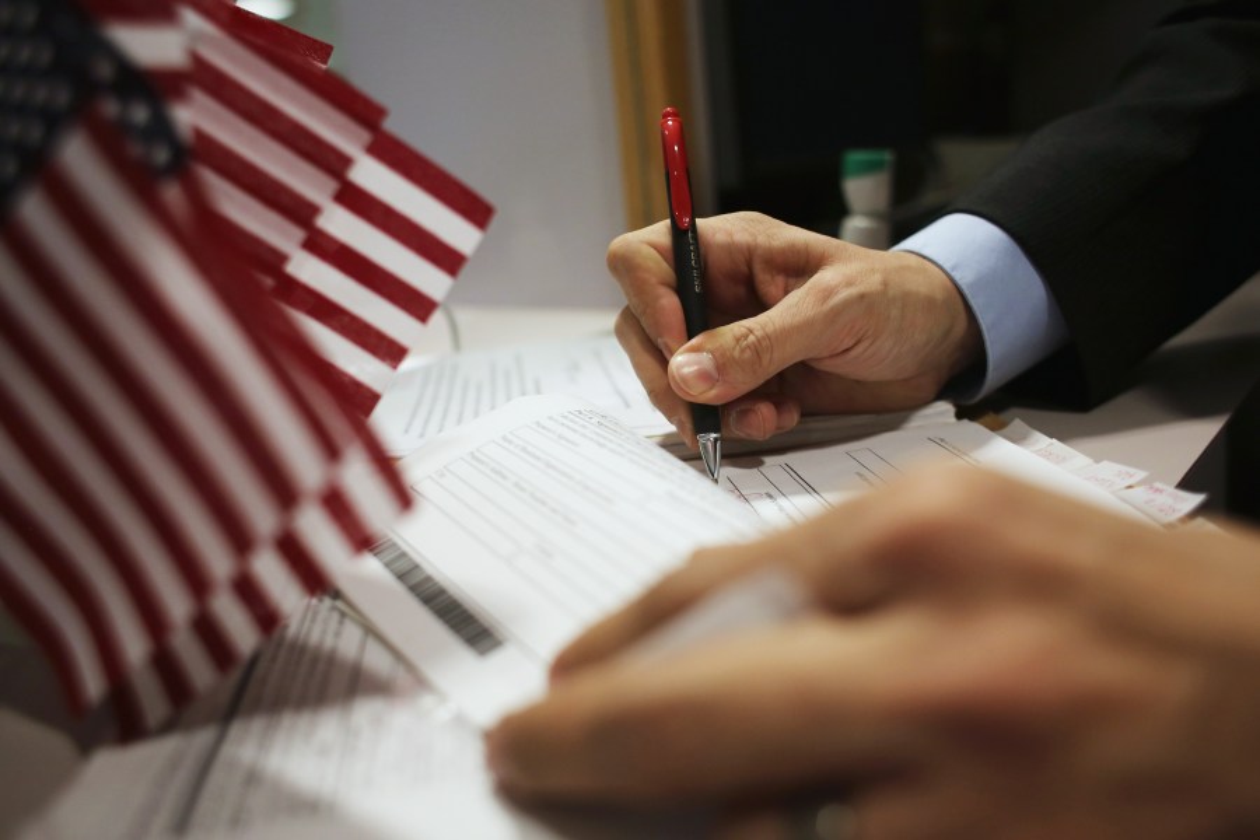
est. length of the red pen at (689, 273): 0.138 m
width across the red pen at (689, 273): 0.010 m
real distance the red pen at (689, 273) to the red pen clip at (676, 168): 0.038 m
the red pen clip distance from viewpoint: 0.390 m
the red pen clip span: 0.045 m
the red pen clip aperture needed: 0.008 m
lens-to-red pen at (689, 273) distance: 0.397 m
